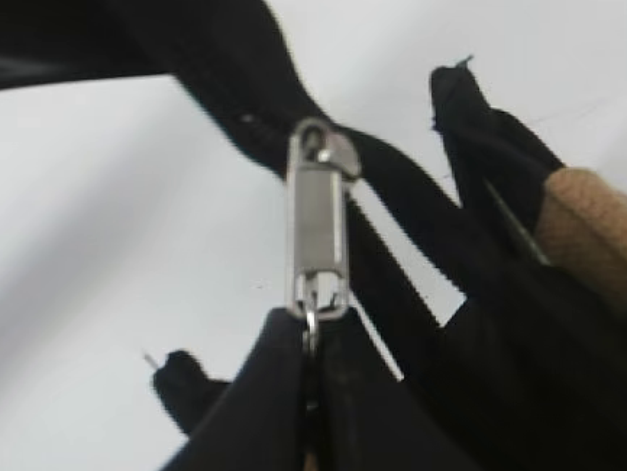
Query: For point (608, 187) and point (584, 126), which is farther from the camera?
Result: Point (584, 126)
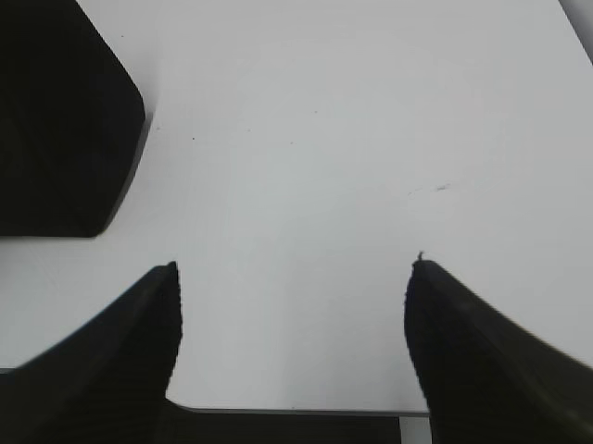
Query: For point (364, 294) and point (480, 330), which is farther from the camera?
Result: Point (364, 294)
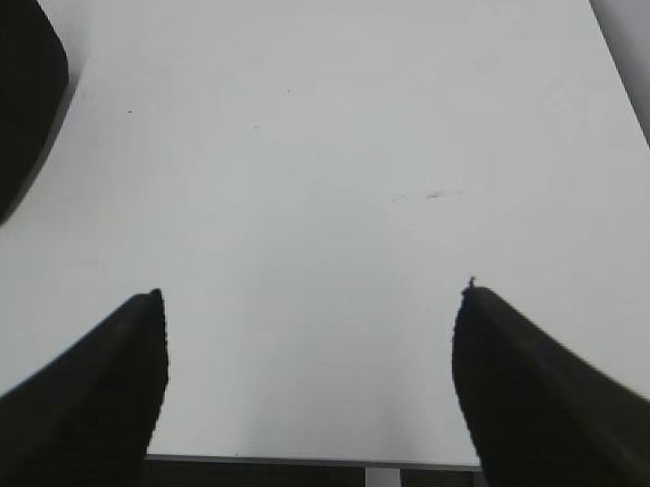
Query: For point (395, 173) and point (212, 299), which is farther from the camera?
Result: Point (395, 173)
